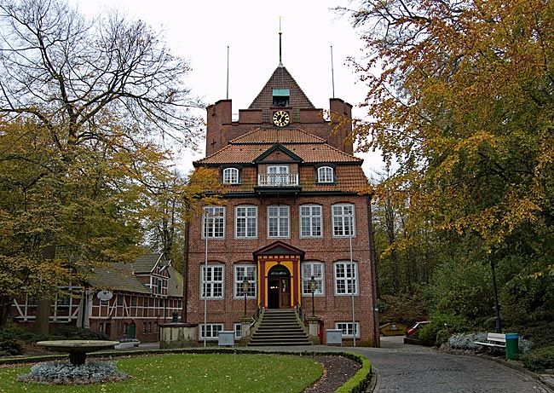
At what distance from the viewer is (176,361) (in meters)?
14.4

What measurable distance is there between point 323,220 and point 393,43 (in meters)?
14.1

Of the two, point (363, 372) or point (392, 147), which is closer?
point (363, 372)

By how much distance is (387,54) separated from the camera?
521 inches

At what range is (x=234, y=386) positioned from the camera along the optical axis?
9.78 meters

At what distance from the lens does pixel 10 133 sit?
18766 mm

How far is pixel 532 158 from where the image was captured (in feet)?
37.3

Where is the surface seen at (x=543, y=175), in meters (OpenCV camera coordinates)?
(5.32, -0.43, 10.77)

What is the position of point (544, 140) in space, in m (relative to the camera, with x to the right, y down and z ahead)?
(5.16, -1.09, 10.42)

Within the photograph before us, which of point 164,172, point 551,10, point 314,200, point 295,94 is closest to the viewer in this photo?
point 551,10

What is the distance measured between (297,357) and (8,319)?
1636 cm

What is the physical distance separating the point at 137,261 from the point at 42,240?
24148 millimetres

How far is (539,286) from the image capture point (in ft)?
56.9

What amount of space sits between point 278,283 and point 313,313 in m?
2.69

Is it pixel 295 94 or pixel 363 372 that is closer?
pixel 363 372

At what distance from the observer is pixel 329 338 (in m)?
23.0

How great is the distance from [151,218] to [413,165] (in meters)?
10.0

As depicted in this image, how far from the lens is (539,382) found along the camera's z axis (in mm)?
11031

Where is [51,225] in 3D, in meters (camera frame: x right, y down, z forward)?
(-7.57, 0.97, 18.12)

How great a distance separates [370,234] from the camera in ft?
91.0

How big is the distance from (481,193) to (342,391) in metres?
6.87

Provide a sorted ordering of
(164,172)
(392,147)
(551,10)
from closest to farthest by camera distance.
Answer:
(551,10) < (392,147) < (164,172)

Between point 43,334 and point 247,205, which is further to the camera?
point 247,205
